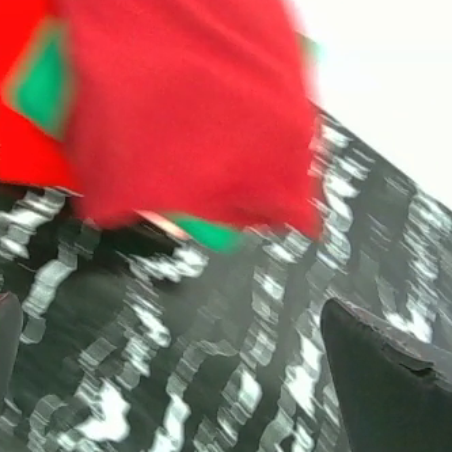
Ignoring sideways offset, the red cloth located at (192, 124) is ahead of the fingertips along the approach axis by 20.1 cm.
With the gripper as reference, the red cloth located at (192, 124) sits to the right.
